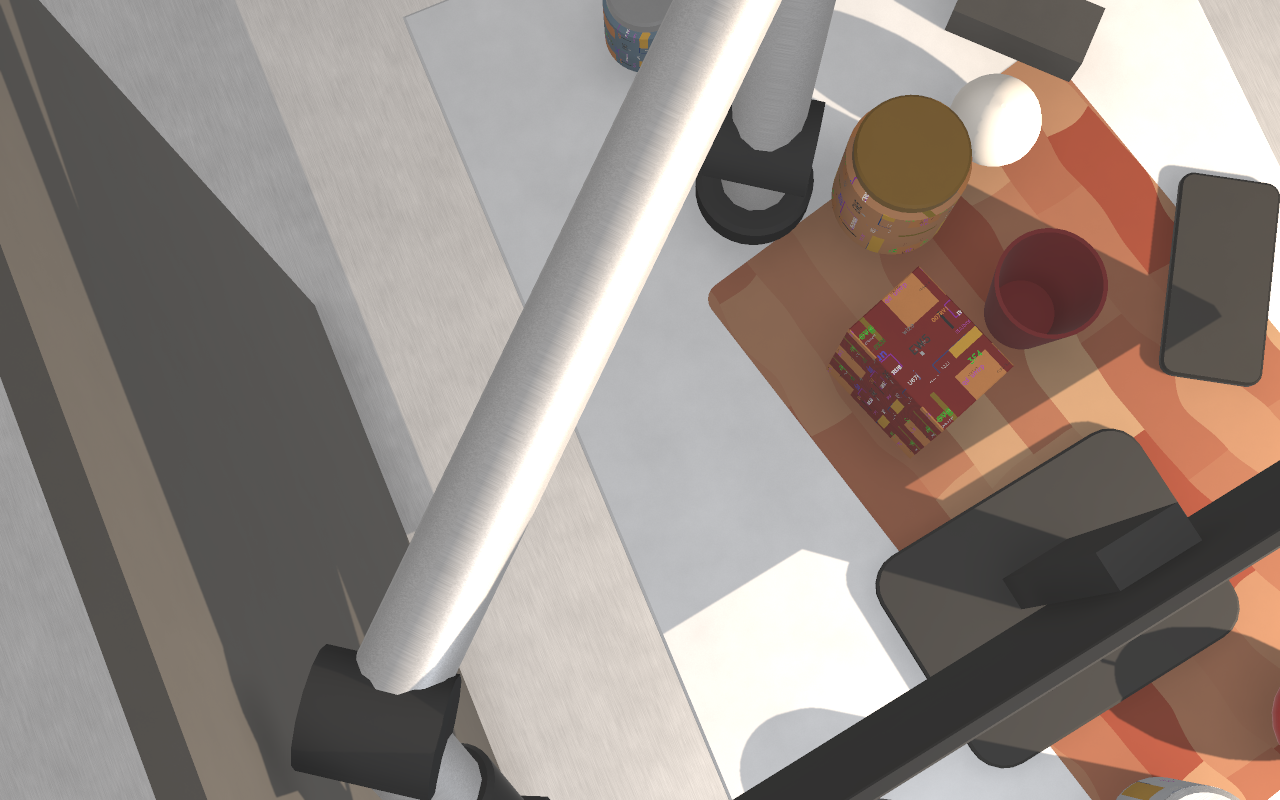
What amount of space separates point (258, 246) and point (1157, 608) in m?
1.105

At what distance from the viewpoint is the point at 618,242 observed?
2.892 feet

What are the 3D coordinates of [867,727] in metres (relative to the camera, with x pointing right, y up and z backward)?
(0.142, -0.205, -1.118)

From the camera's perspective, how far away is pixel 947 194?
1195 millimetres

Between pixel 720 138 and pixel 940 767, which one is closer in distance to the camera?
pixel 720 138

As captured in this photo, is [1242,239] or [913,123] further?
[1242,239]

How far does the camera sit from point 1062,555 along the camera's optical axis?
1.139m

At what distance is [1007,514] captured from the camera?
127.6cm

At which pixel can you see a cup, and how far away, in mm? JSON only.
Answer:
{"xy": [1045, 289], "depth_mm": 1305}

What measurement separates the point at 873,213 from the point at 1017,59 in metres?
0.210

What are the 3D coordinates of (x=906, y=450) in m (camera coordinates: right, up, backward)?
(0.191, -0.036, -1.280)

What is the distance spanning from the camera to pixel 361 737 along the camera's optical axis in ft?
2.870

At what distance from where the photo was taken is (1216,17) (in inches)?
82.32

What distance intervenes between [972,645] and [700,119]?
1.740 feet

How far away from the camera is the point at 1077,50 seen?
129.7cm

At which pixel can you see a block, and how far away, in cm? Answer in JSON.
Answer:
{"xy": [1031, 30], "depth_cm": 129.9}

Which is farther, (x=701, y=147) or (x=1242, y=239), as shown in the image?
(x=1242, y=239)

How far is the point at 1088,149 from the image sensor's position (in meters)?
1.327

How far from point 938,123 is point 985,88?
0.295ft
